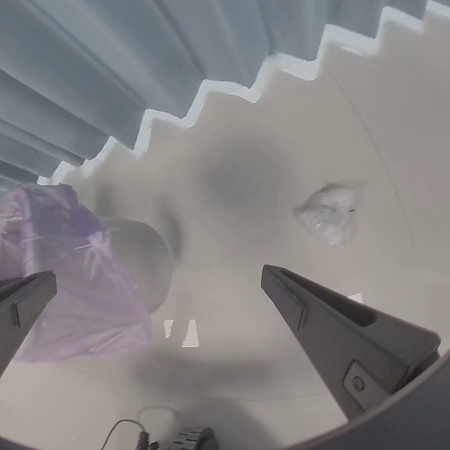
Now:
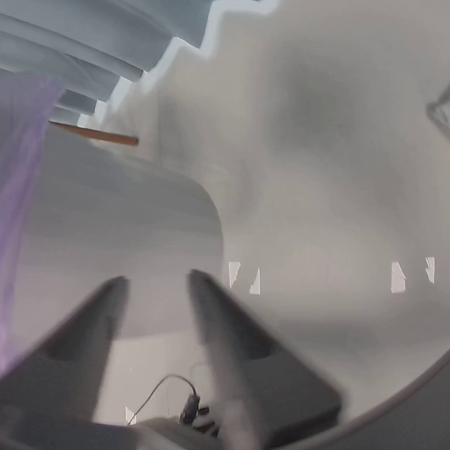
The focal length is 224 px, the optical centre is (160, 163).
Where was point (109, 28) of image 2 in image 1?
[59, 125]
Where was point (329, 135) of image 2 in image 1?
[225, 227]
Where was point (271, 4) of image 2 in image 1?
[190, 119]
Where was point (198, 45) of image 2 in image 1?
[131, 146]
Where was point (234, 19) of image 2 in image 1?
[161, 127]
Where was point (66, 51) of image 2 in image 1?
[20, 140]
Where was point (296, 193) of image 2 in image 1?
[203, 268]
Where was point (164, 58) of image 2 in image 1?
[102, 151]
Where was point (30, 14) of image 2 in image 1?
out of view
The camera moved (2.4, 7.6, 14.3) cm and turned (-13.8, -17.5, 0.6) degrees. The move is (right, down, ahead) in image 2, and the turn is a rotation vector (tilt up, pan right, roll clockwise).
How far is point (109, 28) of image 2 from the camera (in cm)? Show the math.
In image 1: (59, 125)
Lens distortion: too large to triangulate
Estimated depth ≈ 51.8 cm
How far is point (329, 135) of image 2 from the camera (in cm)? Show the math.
In image 1: (225, 227)
Lens distortion: too large to triangulate
Estimated depth ≈ 31.0 cm
